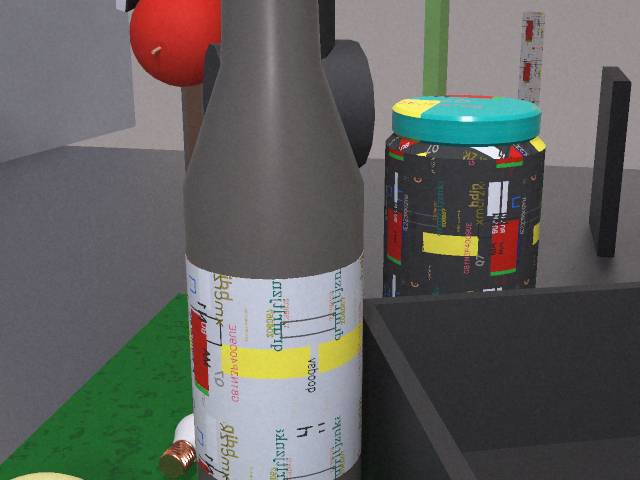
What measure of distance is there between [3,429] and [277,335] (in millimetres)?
2001

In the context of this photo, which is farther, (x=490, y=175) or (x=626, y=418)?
(x=490, y=175)

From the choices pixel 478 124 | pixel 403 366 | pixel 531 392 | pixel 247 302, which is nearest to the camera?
pixel 247 302

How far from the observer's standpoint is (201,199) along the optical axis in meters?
0.275

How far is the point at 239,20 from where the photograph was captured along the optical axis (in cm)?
26.7

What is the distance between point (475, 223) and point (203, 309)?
196mm

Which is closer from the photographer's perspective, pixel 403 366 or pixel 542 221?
pixel 403 366

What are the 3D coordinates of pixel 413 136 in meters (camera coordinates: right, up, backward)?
(0.047, 0.052, -0.447)

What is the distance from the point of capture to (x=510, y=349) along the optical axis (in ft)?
1.241

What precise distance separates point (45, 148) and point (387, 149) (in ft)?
16.447

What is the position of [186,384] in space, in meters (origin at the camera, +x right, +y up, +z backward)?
(-0.069, -0.075, -0.460)

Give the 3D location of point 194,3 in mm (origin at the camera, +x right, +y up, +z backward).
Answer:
(-88, 166, -626)

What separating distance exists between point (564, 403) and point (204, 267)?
0.191 metres

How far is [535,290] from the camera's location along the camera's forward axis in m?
0.377

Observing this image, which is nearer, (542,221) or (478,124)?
(478,124)

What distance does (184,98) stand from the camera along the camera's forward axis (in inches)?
82.08

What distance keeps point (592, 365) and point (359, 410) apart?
129 millimetres

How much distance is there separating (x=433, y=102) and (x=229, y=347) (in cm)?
23.8

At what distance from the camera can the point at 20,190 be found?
168.65 inches

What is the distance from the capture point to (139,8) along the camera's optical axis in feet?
2.081

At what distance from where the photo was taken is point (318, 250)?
275 millimetres

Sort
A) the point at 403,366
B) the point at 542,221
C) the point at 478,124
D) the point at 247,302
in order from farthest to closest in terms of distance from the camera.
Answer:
the point at 542,221 > the point at 478,124 > the point at 403,366 > the point at 247,302

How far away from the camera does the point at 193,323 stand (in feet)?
0.971
